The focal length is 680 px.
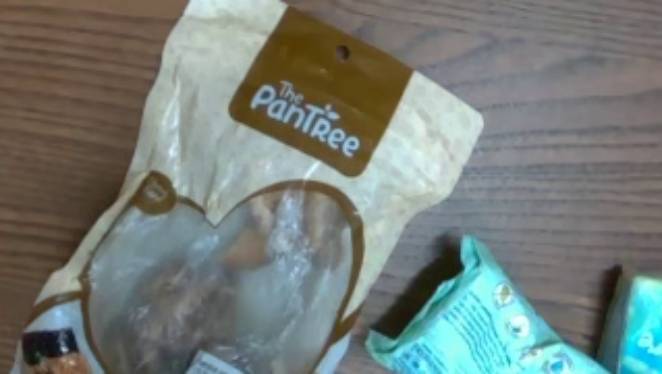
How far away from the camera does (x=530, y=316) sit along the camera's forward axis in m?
0.317

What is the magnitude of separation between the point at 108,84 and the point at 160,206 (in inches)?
2.81

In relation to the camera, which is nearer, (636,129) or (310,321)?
(310,321)

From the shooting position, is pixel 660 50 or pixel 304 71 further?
pixel 660 50

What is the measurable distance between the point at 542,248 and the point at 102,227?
0.216m

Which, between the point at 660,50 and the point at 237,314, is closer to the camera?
the point at 237,314

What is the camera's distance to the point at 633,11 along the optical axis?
348 mm

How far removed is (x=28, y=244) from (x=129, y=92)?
0.307 feet

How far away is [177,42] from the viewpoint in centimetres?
32.0

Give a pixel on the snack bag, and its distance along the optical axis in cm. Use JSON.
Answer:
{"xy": [252, 225], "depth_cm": 30.8}

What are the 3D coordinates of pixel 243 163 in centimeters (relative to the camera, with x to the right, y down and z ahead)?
(-4.0, -1.1, 30.6)

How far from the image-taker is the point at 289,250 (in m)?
0.311

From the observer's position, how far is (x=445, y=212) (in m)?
0.342

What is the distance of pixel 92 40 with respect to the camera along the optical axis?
33.4cm

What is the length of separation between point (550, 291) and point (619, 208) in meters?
0.053

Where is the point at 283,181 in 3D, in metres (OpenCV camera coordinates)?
(-0.022, -0.002, 0.306)

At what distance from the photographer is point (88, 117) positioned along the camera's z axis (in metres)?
0.334

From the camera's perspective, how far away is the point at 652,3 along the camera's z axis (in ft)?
1.143
